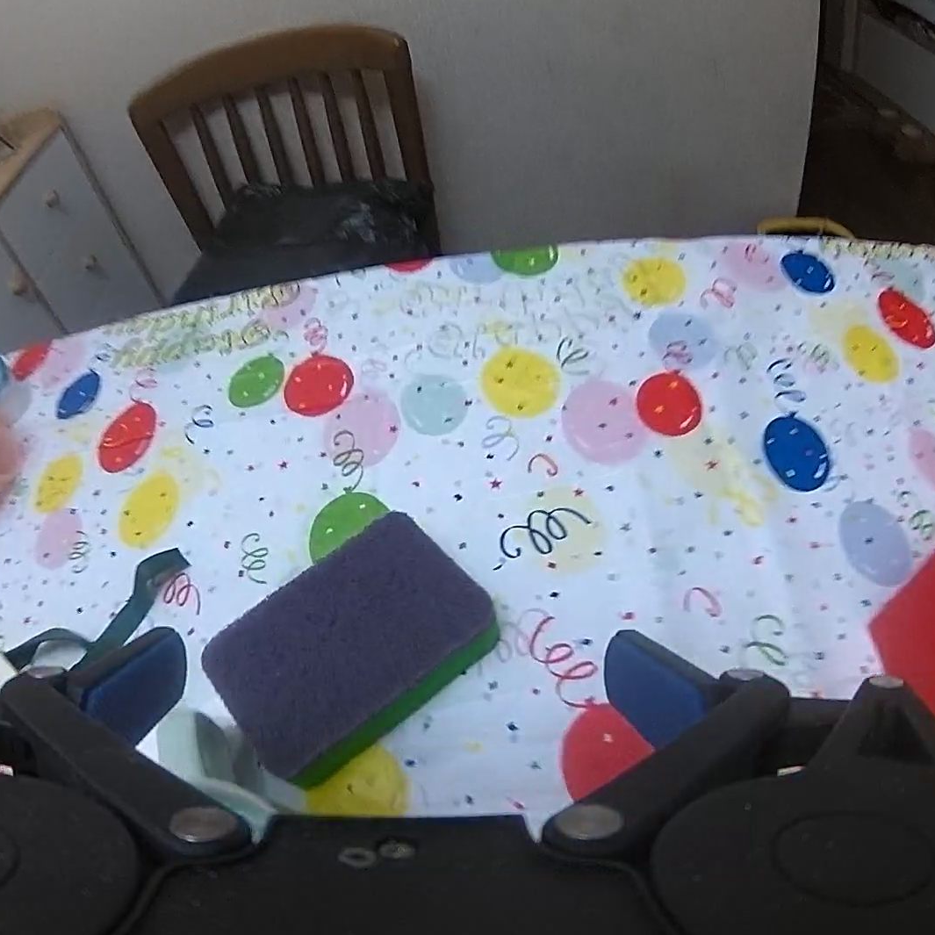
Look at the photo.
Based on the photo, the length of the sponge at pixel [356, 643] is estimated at 11 cm.
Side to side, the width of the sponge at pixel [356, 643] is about 7 cm.
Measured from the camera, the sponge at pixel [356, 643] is 25 cm away.
